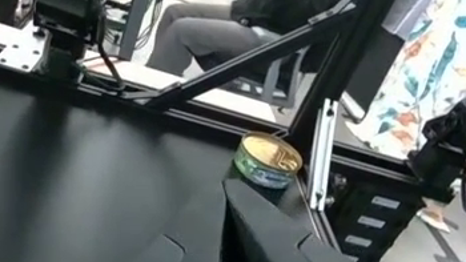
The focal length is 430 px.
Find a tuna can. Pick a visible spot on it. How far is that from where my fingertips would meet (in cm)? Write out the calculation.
Where the fingertips would meet: pixel (226, 202), depth ≈ 11.0 cm
Tuna can: pixel (268, 161), depth ≈ 55.4 cm
Ahead = object depth - fingertip depth = 55.4 - 11.0 = 44.4 cm
Right of the fingertips ≈ 9.5 cm
Down from the fingertips ≈ 2.6 cm
Total distance = √(ahead² + right² + down²) = √(44.4² + 9.5² + 2.6²) = 45.5 cm
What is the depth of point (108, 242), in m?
0.40
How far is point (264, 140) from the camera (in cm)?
60.4
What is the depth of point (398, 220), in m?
0.69
